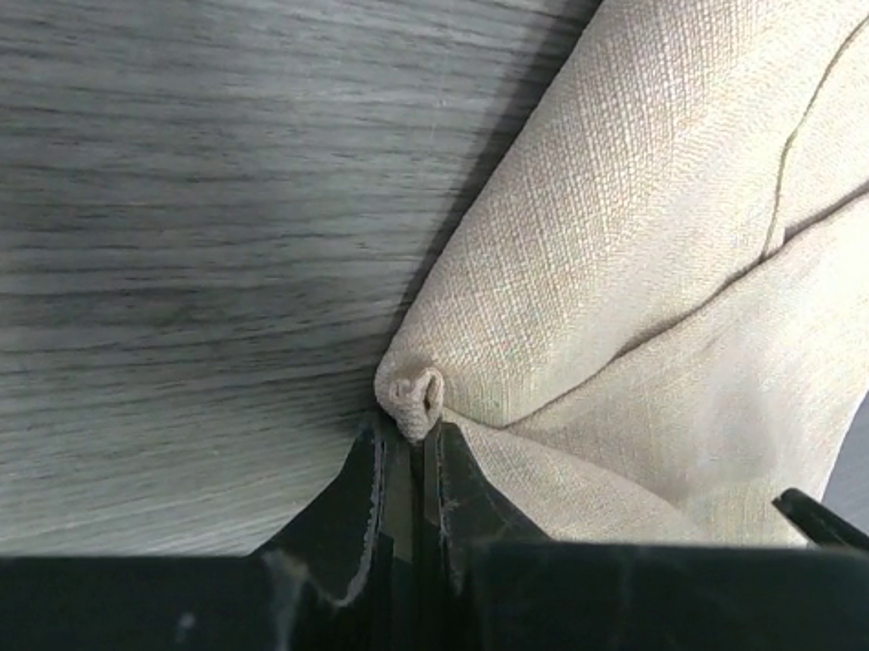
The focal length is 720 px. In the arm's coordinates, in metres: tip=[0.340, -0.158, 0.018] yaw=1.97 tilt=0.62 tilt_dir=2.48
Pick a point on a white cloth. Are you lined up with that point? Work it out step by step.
White cloth: at (760, 172)
Going straight down, the gripper lands at: (398, 412)
Gap right in the image ≈ 0.095 m
Gap up in the image ≈ 0.038 m
Image right, in the arm's axes = (cos(yaw), sin(yaw)) = (cos(1.97), sin(1.97)) = (-0.389, 0.921)
Image up, in the arm's axes = (-sin(yaw), cos(yaw)) = (-0.921, -0.389)
Move = gap right * image right + gap up * image up = 0.095 * (-0.389, 0.921) + 0.038 * (-0.921, -0.389) = (-0.072, 0.073) m
Target = tip + move = (0.340, -0.158) + (-0.072, 0.073) = (0.268, -0.085) m
Distance to move = sqrt((-0.072)^2 + 0.073^2) = 0.103 m
Lined up (within 0.02 m)? 0.103 >= 0.02, so no
